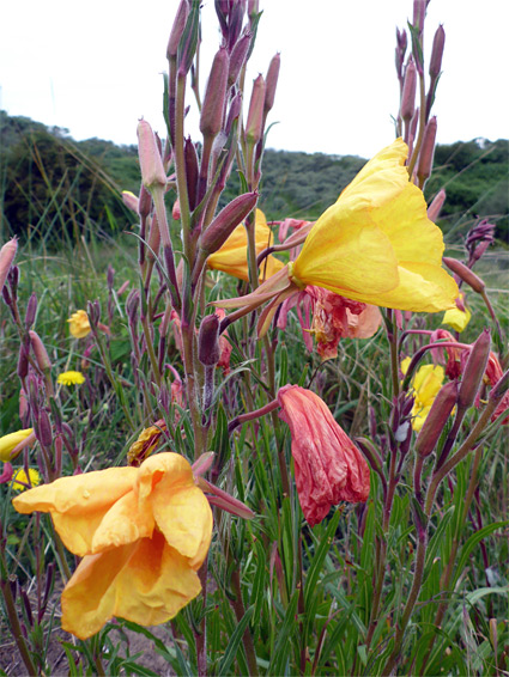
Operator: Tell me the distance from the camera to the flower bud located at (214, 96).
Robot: approximately 7.8 inches
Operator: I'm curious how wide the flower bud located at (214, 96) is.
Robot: approximately 0.2 inches
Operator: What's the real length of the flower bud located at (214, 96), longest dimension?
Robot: approximately 0.9 inches
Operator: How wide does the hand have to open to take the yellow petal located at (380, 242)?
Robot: approximately 1.5 inches
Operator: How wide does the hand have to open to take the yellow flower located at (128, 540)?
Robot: approximately 1.8 inches
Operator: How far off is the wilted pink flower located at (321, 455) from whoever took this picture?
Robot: approximately 7.9 inches
